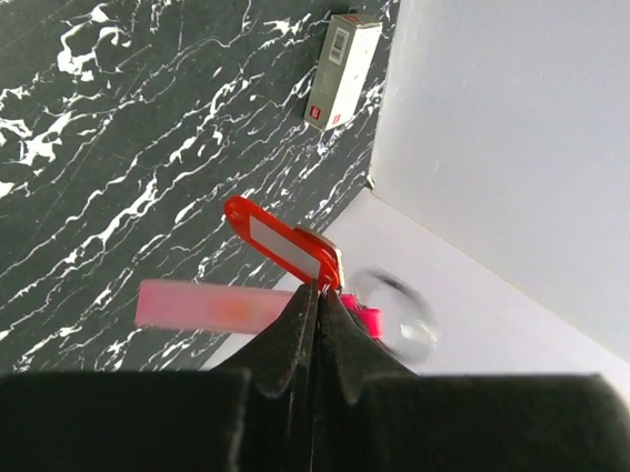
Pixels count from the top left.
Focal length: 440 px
- relative depth point <219, 196> wrt point <158, 107>: 5.2 inches
- depth difference (point <11, 30> farther than point <236, 210>): 1.5 inches
- point <110, 58> compared to point <141, 201>, nearer: point <110, 58>
